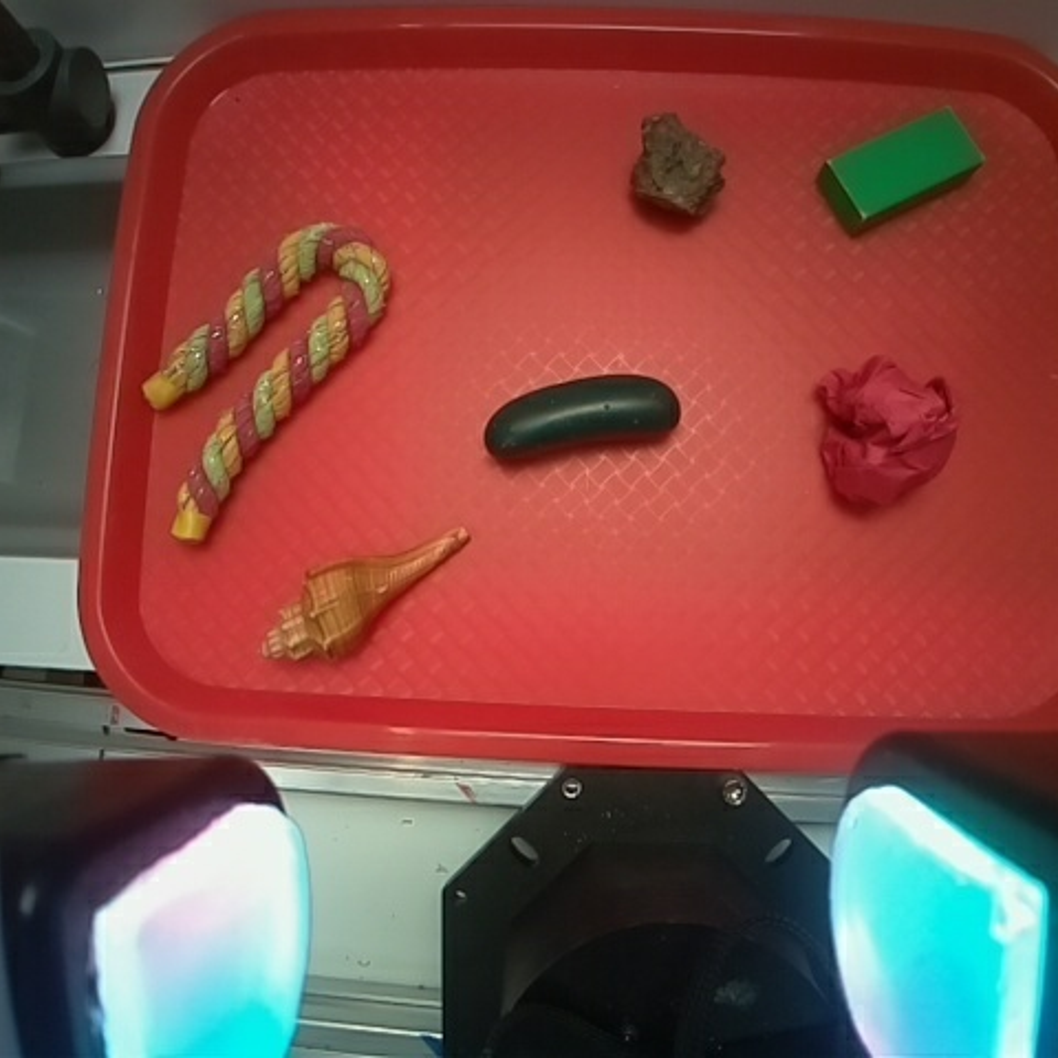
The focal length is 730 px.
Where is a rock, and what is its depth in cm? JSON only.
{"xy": [677, 166], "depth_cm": 28.1}
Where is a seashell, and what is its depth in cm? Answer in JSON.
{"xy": [358, 596], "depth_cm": 26.7}
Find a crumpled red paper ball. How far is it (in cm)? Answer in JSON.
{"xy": [884, 433], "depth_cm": 25.4}
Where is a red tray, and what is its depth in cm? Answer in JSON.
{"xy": [538, 287], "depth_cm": 29.6}
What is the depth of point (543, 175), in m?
0.301
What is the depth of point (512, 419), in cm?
27.1
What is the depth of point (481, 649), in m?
0.283
